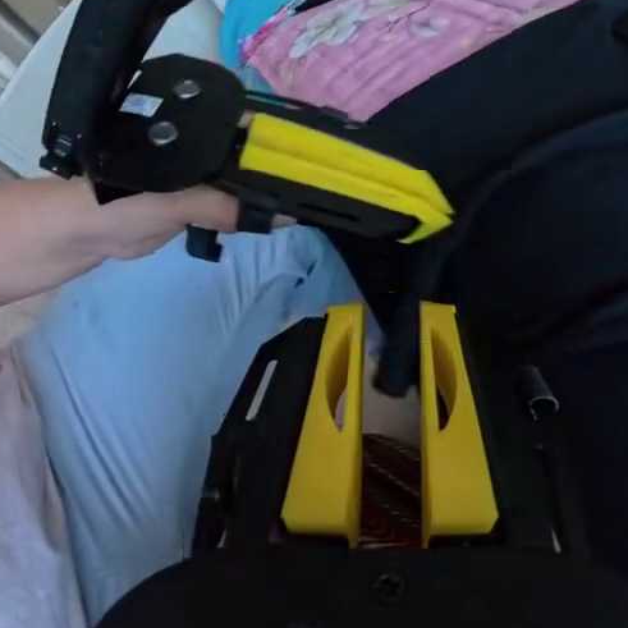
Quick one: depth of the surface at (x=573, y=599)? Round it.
3 centimetres
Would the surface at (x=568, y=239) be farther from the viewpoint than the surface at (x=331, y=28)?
No
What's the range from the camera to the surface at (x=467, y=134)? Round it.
22 centimetres
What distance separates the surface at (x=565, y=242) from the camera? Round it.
17 centimetres
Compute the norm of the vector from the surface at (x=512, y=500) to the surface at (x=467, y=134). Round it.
24 centimetres
